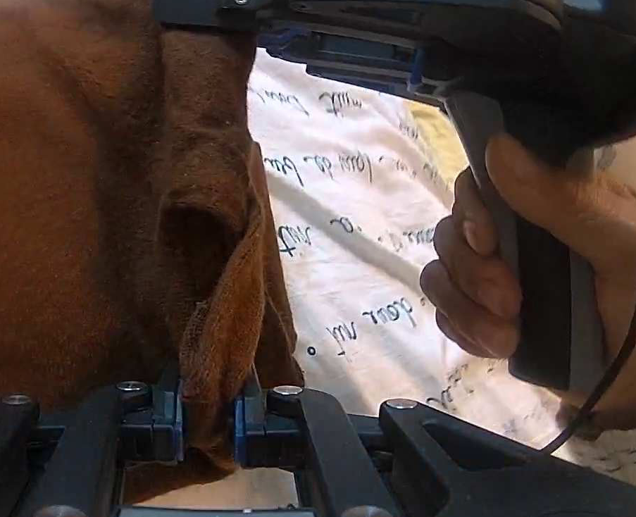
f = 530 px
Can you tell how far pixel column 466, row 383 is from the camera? Approx. 35.4 cm
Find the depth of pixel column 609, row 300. Approx. 17.2 cm
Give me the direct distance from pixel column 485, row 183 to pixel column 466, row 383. Approx. 21.5 cm
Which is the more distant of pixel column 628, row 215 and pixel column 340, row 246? Pixel column 340, row 246
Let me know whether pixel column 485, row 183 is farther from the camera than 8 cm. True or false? True
